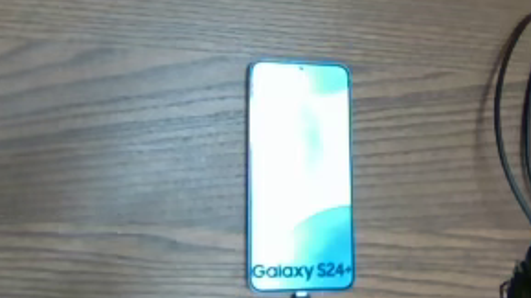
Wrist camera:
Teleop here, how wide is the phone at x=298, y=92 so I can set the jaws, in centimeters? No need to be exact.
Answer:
Best guess: 7 centimeters.
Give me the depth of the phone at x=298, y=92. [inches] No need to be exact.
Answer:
Looks like 17 inches.
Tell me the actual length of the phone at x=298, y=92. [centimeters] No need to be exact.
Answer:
I'd put the phone at x=298, y=92 at 16 centimeters.
